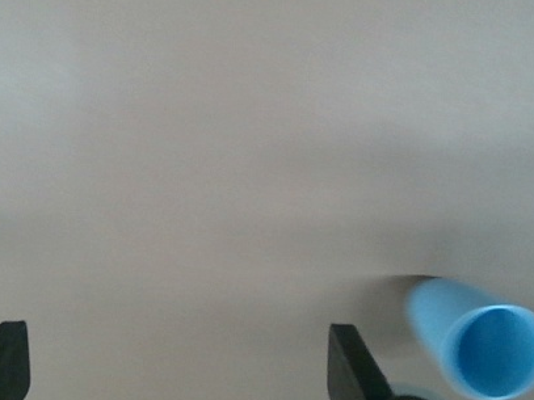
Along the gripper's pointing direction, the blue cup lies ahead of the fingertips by 26 centimetres.
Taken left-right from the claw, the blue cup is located 25 centimetres right.
